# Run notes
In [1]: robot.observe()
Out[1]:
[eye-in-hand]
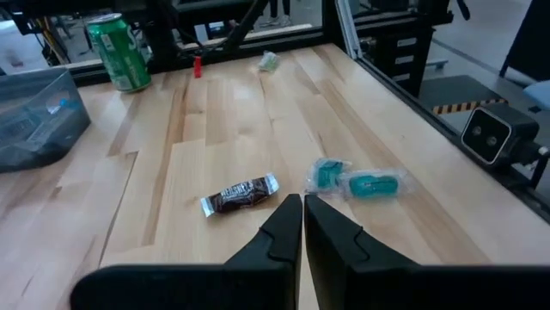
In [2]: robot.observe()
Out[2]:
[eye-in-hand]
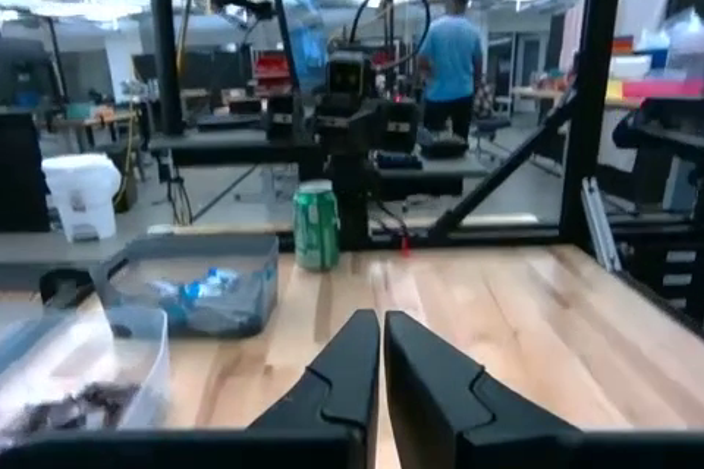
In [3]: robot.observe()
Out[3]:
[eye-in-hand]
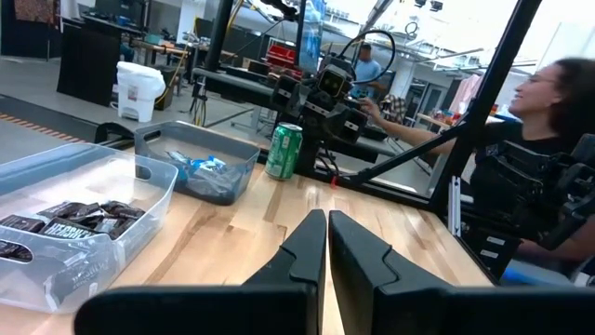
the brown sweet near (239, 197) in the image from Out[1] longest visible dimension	2.9 inches
